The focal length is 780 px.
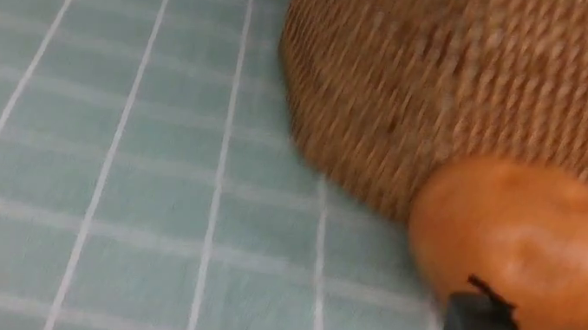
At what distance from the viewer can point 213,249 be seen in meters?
0.318

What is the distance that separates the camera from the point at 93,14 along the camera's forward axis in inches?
16.62

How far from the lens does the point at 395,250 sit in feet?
1.137

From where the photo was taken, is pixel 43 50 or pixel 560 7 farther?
pixel 43 50

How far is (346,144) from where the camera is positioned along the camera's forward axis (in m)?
0.358

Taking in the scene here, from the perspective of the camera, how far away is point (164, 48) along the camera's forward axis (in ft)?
1.366

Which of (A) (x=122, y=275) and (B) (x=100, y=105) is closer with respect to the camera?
(A) (x=122, y=275)

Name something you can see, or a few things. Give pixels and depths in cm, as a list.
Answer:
- brown-orange potato [524, 244]: 29.5 cm
- wicker basket [528, 63]: 31.8 cm

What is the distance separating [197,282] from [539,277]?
0.419 ft

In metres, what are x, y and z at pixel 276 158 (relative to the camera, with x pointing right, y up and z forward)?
(-0.008, 0.003, 0.373)

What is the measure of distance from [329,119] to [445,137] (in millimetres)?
54

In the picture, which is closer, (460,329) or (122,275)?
(460,329)

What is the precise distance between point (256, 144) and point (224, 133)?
16 mm

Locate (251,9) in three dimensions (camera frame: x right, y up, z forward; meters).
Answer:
(-0.026, 0.095, 0.472)

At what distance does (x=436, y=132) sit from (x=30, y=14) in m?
0.221

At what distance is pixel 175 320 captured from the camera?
0.286 metres

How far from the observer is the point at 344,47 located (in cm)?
34.8

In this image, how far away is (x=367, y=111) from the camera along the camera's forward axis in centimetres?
34.7
